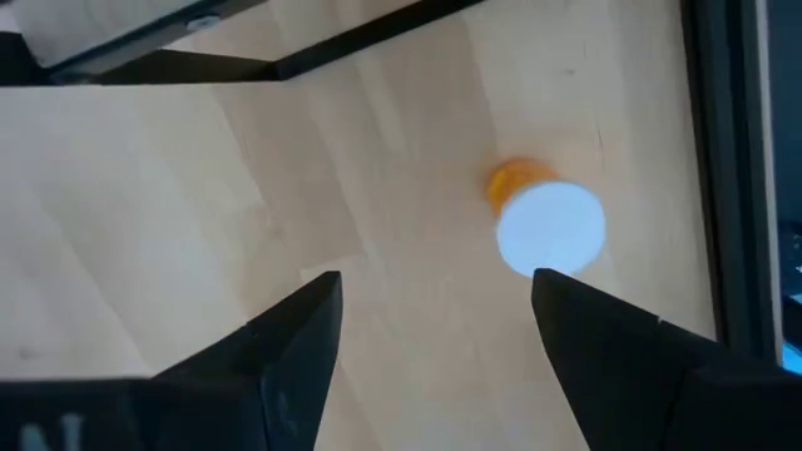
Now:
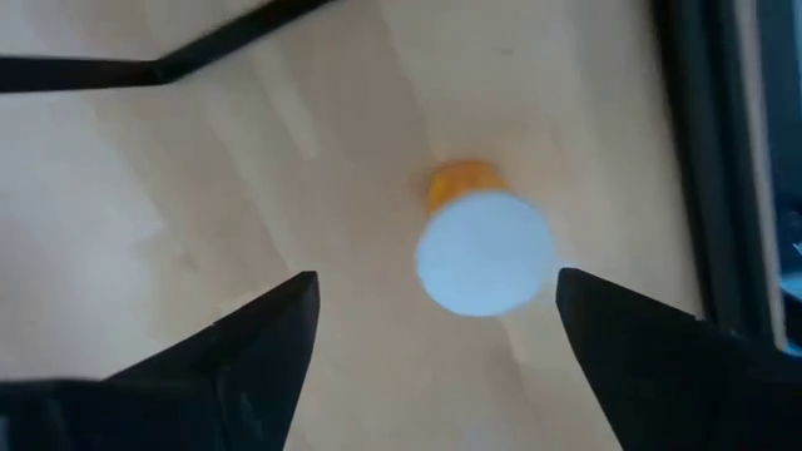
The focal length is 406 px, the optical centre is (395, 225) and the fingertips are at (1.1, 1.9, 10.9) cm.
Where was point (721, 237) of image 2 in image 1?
[733, 248]
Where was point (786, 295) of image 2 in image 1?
[790, 302]
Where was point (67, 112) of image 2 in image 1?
[196, 100]
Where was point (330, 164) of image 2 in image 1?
[410, 157]
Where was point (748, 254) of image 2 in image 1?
[756, 266]
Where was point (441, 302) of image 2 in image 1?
[515, 270]
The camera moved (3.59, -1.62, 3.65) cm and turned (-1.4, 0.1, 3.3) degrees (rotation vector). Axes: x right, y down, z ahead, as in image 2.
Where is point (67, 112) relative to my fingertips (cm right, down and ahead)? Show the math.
In image 1: (196, 100)
Lens distortion: small
With the camera's turn undone = (196, 100) rotated by (1.4, -0.1, -3.3) degrees = (186, 101)
Parallax in x = 186 - 67 = 119 px
Pixels from centre = 186 - 395 = -209 px
Depth = (focal length * move right - pixels from centre * move ahead) / parallax = (406 * 3.59 - (-209) * 3.65) / 119 = (1457.54 - (-762.85)) / 119 = 2220.39 / 119 = 18.7 cm
Right of the camera: about -15.3 cm
Down from the camera: about -5.3 cm
Offset = (right, down, depth) - fingertips = (-15.3, -5.3, 18.7) - (1.1, 1.9, 10.9) = (-16.4, -7.2, 7.8) cm
Is that point where the fingertips would close? no
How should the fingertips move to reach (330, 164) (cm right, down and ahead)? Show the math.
In image 1: (410, 157)
Lens distortion: small
With the camera's turn undone = (410, 157) rotated by (1.4, -0.1, -3.3) degrees = (405, 146)
Parallax in x = 405 - 330 = 75 px
Pixels from centre = 405 - 395 = 10 px
Depth = (focal length * move right - pixels from centre * move ahead) / parallax = (406 * 3.59 - 10 * 3.65) / 75 = (1457.54 - 36.5) / 75 = 1421.04 / 75 = 18.9 cm
Right of the camera = (x - centre x) * depth / focal length = (330 - 395) * 18.9 / 406 = -3.0 cm
Down from the camera = (y - centre y) * depth / focal length = (164 - 225) * 18.9 / 406 = -2.8 cm
Offset = (right, down, depth) - fingertips = (-3.0, -2.8, 18.9) - (1.1, 1.9, 10.9) = (-4.1, -4.7, 8.0) cm
Is that point where the fingertips would close? no
